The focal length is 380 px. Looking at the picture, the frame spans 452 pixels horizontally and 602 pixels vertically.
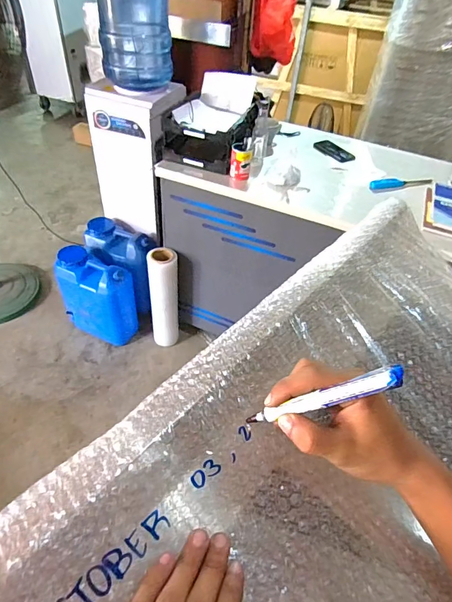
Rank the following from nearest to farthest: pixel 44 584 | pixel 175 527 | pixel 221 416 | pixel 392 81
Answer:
1. pixel 44 584
2. pixel 175 527
3. pixel 221 416
4. pixel 392 81

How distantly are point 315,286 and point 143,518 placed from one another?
0.974 feet

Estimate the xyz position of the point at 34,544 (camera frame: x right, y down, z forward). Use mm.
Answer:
(-123, 156, 246)

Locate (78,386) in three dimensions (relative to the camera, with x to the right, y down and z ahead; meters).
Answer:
(-0.623, 0.360, 1.624)

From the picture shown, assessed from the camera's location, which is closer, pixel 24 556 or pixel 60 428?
pixel 24 556

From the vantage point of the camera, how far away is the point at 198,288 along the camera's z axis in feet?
5.363

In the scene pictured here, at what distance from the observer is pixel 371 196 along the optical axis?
1.277 metres

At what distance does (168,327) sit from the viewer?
5.633ft

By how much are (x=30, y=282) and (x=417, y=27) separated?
2.411m

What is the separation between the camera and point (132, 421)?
31.2 cm

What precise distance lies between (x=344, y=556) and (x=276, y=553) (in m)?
0.061

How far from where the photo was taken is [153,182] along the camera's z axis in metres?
1.546

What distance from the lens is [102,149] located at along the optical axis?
155.7cm

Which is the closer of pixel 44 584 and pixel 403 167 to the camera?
pixel 44 584

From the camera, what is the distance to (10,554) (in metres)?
0.240

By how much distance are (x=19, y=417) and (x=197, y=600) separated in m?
1.514

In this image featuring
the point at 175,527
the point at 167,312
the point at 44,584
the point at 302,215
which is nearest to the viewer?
the point at 44,584

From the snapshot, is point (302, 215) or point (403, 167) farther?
point (403, 167)

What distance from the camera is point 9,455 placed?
4.561 feet

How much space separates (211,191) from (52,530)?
116.7cm

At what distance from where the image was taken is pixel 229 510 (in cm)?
30.5

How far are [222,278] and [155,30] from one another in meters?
0.862

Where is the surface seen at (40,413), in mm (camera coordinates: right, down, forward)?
(-741, 449, 1535)
